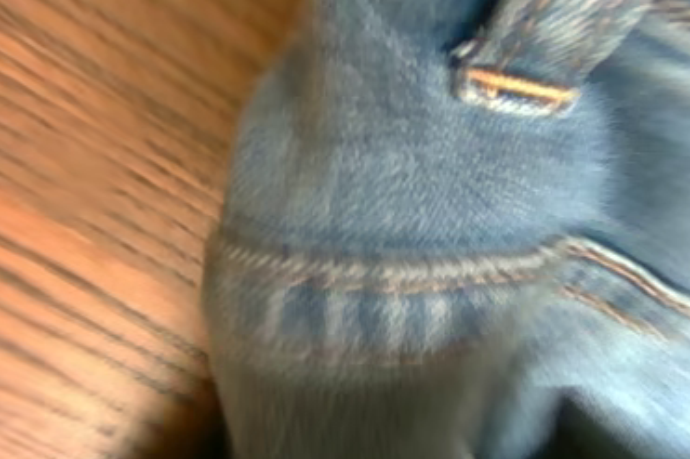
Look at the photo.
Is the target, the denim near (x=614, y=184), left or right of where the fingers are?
Right!
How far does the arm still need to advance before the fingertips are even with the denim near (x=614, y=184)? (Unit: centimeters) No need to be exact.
About 7 cm.
